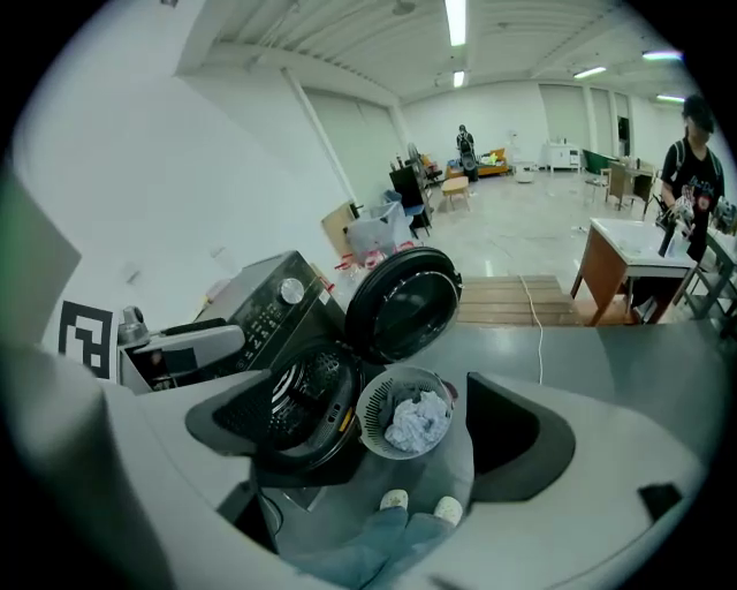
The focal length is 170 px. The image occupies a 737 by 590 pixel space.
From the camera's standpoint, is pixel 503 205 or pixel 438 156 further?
pixel 438 156

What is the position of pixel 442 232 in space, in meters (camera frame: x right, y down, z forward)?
(1.172, -0.933, 2.518)

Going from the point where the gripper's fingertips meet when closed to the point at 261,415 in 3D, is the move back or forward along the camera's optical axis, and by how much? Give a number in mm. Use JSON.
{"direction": "back", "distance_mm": 25}

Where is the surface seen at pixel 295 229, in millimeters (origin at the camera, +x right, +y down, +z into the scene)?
(-593, -504, 1310)

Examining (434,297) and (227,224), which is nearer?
(434,297)

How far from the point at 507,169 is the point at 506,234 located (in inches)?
144.00

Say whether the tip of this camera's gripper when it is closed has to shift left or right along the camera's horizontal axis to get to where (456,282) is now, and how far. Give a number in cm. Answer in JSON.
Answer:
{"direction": "right", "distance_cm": 33.3}

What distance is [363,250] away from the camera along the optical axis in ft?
5.726

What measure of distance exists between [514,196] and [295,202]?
3881 mm

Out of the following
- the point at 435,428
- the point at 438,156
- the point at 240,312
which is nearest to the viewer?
the point at 240,312

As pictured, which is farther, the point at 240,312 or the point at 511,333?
the point at 511,333

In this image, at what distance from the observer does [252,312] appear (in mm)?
326

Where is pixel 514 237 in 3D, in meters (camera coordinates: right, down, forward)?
(1.834, -0.674, 1.745)

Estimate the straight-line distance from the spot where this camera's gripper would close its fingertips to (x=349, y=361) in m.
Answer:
0.550

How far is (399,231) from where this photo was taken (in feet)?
5.552

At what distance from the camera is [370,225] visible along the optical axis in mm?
1585

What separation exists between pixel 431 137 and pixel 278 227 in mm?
5246

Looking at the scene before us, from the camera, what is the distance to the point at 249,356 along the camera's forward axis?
1.012 ft

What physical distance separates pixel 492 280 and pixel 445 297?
1.108 meters

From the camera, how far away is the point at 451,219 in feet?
8.963

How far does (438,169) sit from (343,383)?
589.2 cm

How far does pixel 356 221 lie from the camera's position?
174.5cm

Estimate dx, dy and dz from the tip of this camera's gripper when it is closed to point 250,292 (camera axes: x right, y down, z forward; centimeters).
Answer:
(-25.4, -5.2, 23.5)

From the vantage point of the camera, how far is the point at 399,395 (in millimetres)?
685

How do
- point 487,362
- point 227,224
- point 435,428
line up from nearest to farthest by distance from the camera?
point 435,428 → point 487,362 → point 227,224

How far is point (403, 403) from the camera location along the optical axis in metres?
0.635

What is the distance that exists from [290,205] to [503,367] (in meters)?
1.780
